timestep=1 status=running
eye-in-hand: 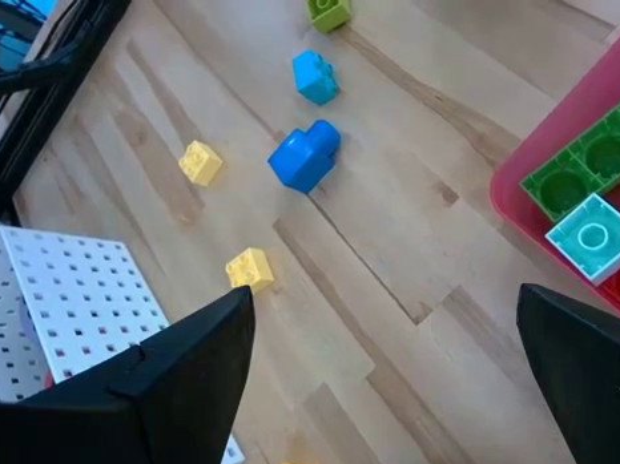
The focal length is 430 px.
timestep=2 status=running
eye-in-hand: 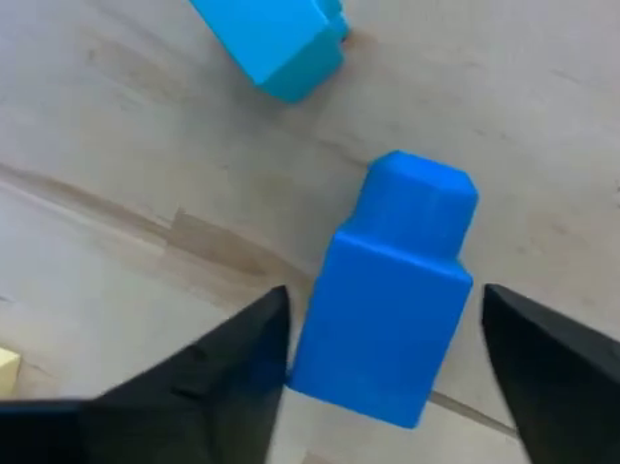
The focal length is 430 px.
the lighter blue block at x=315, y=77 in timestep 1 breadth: 3.6 cm.
